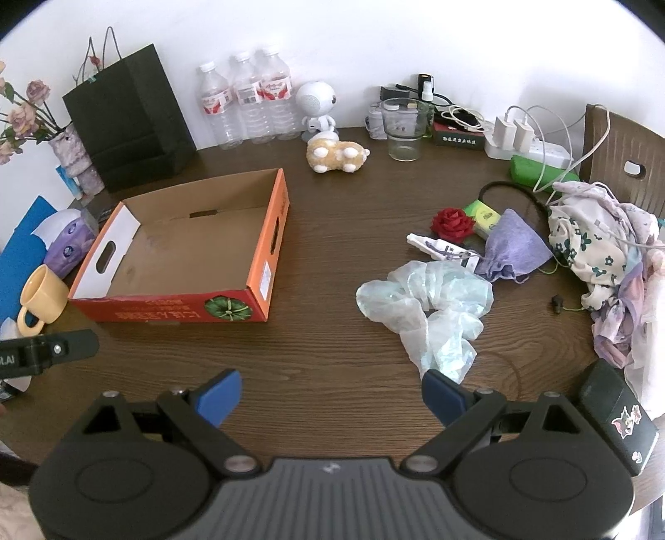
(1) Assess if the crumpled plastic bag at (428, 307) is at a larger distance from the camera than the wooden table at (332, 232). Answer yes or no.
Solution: No
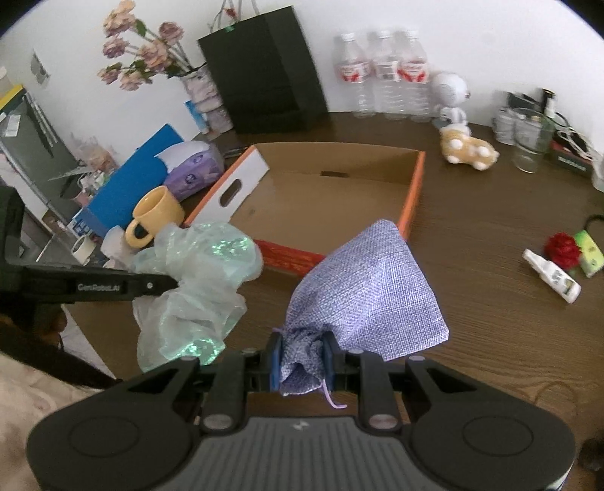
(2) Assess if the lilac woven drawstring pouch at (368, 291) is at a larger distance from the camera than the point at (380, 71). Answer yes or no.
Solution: No
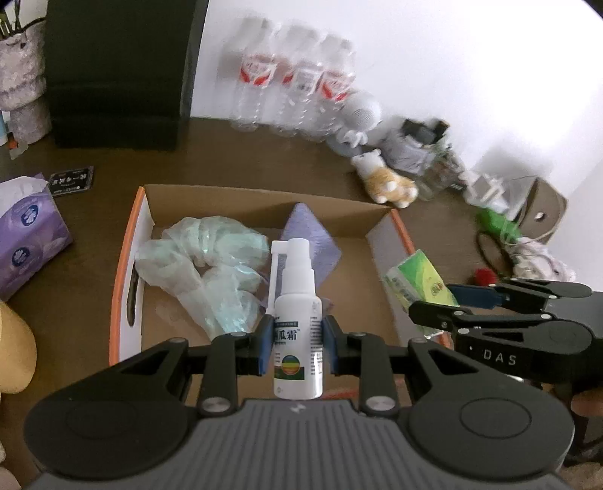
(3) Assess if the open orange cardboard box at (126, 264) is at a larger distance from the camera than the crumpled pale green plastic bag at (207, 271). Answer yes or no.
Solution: No
